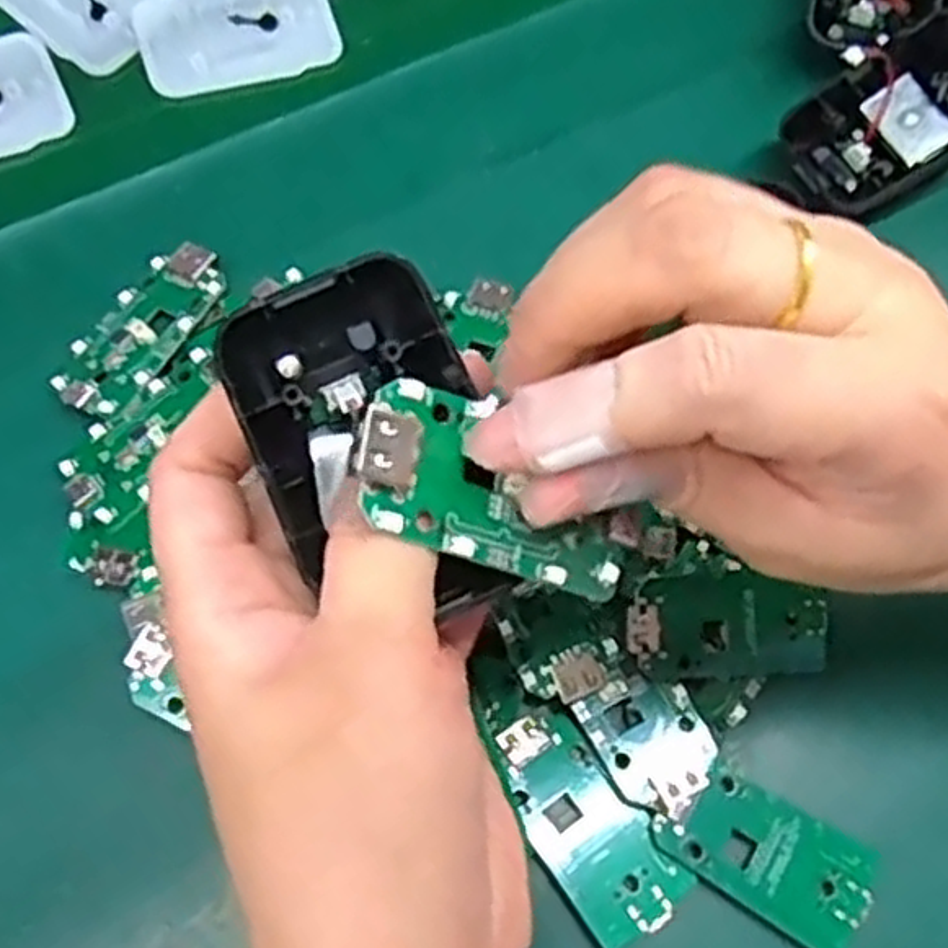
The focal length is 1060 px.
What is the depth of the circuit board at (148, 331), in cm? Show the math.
Endpoints: (214, 252), (70, 410)
Real span ~ 6.6 cm
Span in the image = sqrt((214 - 70)**2 + (410 - 252)**2) = 214 px
Distance from the camera = focal length * real span / span in the image = 1060 * 6.6 / 214 = 32.7 cm
